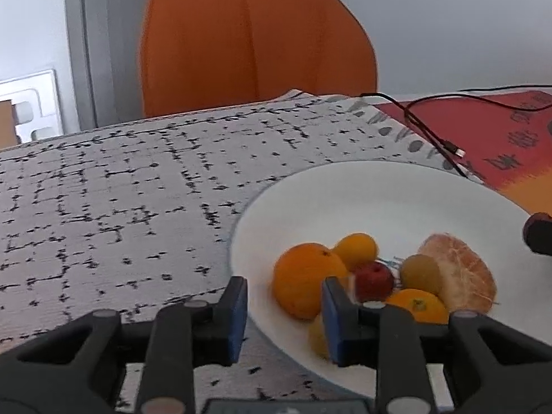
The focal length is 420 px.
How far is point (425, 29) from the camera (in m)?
1.016
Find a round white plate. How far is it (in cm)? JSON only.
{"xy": [398, 203], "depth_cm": 29.7}
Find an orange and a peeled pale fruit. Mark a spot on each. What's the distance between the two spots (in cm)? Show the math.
Orange: at (301, 269), depth ≈ 21.0 cm
Peeled pale fruit: at (470, 287), depth ≈ 22.3 cm
Gap in the image plane ≈ 10.1 cm
Depth gap = 22.3 - 21.0 = 1.3 cm
Total distance = sqrt(gap in the image plane^2 + depth gap^2) = sqrt(10.1^2 + 1.3^2) = 10.2 cm
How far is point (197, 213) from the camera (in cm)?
30.4
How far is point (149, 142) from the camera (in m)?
0.410
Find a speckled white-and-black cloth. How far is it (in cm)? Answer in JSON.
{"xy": [1, 247], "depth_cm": 25.2}
